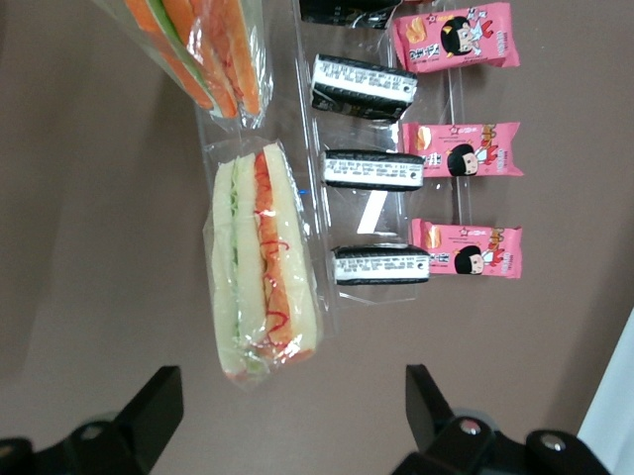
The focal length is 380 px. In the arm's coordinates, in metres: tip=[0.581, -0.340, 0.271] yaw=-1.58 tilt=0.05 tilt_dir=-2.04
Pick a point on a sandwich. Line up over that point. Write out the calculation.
Sandwich: pixel (263, 287)
Spot straight below the gripper: (298, 345)
Error right in the image: about -0.017 m
Error up in the image: about 0.023 m
Image right, in the arm's axes = (cos(yaw), sin(yaw)) = (cos(-1.58), sin(-1.58)) = (-0.009, -1.000)
Image up, in the arm's axes = (-sin(yaw), cos(yaw)) = (1.000, -0.009)
Move = error right * image right + error up * image up = -0.017 * (-0.009, -1.000) + 0.023 * (1.000, -0.009) = (0.023, 0.017) m
New position = tip + move = (0.581, -0.340) + (0.023, 0.017) = (0.604, -0.323) m
Length of the move = sqrt(0.023^2 + 0.017^2) = 0.029 m
Lined up before moving (within 0.02 m)? 0.029 >= 0.02, so no
